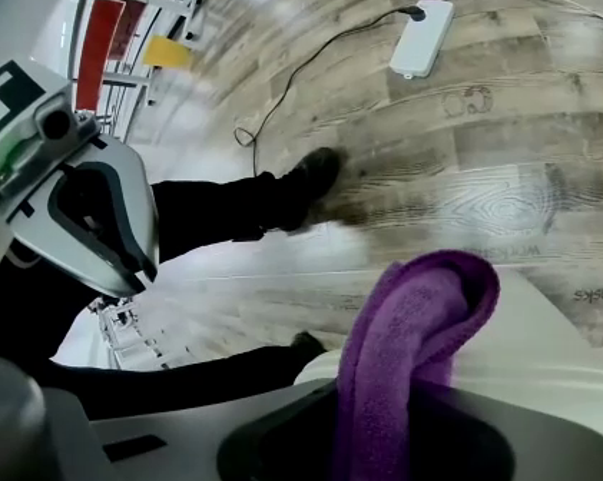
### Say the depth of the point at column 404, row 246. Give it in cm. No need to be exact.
~45 cm.

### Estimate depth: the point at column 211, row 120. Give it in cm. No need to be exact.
~105 cm.

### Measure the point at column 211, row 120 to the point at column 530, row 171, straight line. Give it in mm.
~1255 mm.

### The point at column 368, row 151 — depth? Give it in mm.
~499 mm.

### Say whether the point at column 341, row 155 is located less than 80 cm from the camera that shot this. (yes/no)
Yes.

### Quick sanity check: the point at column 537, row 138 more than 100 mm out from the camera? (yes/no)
Yes.

